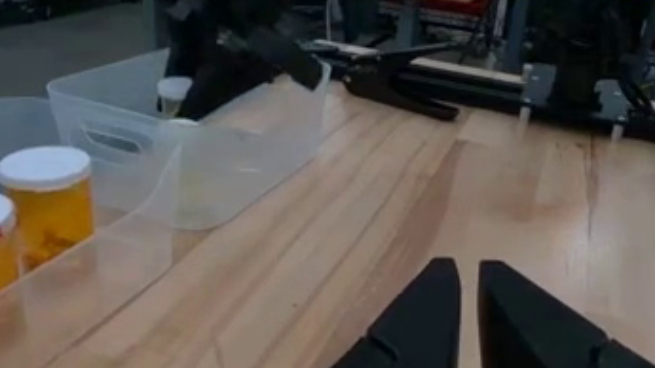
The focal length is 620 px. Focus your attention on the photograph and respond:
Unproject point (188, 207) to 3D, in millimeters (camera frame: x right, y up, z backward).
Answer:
(-91, -16, -433)

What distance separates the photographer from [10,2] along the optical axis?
393.4 cm

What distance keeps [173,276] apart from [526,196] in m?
0.298

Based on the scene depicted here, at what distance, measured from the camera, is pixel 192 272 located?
39.5 cm

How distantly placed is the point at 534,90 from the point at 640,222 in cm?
26.3

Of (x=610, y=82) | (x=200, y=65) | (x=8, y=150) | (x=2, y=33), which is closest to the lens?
(x=8, y=150)

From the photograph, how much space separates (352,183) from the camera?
52.4cm

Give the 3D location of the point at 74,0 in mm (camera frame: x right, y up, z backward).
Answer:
(-1648, 1216, -4343)

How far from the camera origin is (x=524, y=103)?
0.694 meters

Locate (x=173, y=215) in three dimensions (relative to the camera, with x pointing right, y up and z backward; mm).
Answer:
(-96, -20, -412)

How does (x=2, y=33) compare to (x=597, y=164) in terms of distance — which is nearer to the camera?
(x=597, y=164)

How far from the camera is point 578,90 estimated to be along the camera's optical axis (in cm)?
67.5

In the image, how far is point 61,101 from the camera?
427 millimetres

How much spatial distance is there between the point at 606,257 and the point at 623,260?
0.041 ft

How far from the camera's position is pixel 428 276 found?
0.094 m

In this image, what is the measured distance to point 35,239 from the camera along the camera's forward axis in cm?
36.1

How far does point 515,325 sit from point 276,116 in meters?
0.454

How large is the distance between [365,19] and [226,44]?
114.64 inches

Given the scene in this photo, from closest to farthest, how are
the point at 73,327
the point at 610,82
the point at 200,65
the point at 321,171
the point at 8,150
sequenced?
the point at 73,327, the point at 8,150, the point at 200,65, the point at 321,171, the point at 610,82

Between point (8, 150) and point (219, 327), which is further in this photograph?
point (8, 150)

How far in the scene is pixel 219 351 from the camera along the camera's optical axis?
33.1cm

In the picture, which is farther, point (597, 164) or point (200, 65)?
point (597, 164)

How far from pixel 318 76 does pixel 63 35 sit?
3.816m
